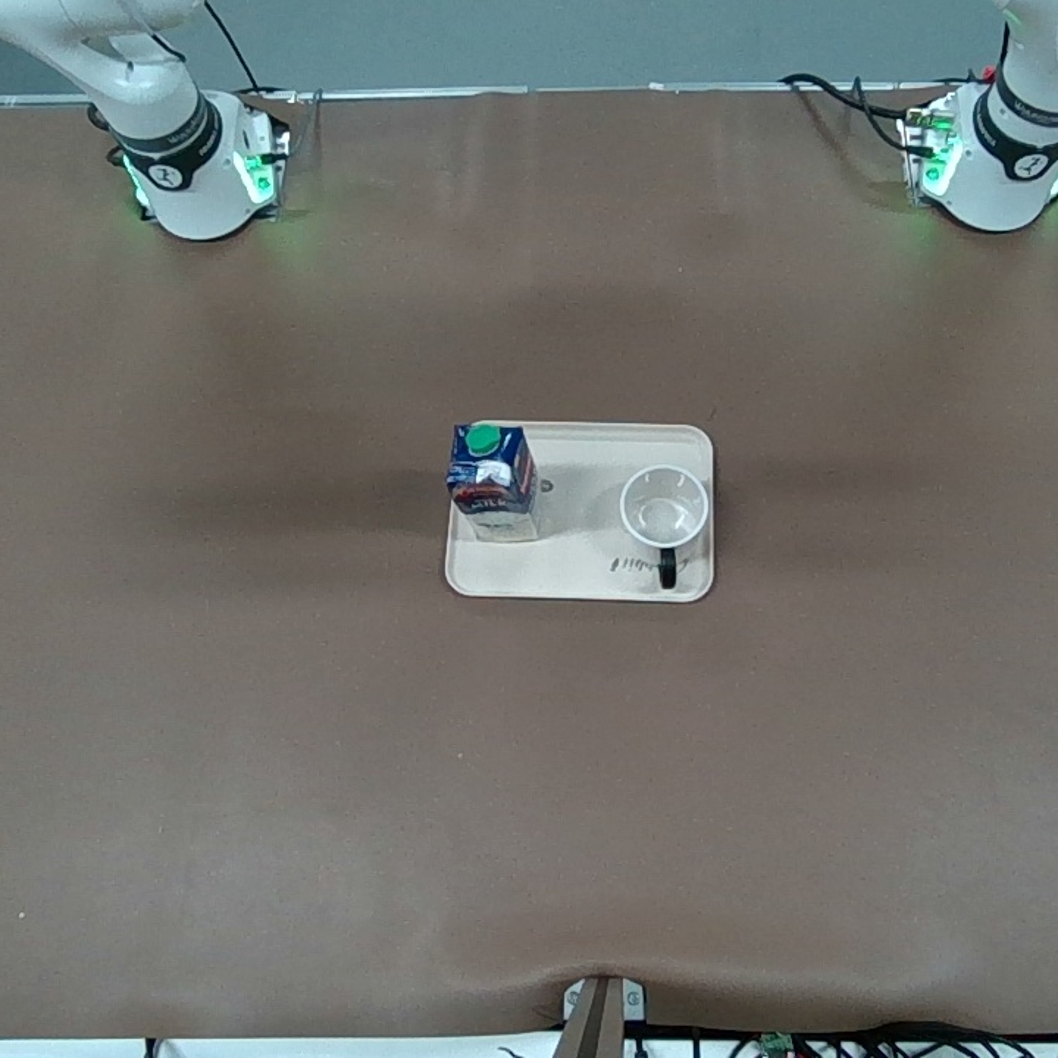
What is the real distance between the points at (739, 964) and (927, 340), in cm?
76.4
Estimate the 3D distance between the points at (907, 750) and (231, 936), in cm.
72.8
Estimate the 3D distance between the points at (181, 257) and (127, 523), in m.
0.377
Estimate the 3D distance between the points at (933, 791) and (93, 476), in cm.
103.2
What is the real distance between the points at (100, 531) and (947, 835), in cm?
101.1
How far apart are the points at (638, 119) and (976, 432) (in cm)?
62.1
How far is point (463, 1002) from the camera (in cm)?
94.4
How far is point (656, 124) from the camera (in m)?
1.327
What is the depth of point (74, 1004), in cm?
96.7
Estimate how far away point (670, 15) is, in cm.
243.5
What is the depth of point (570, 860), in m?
1.006
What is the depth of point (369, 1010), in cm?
96.0
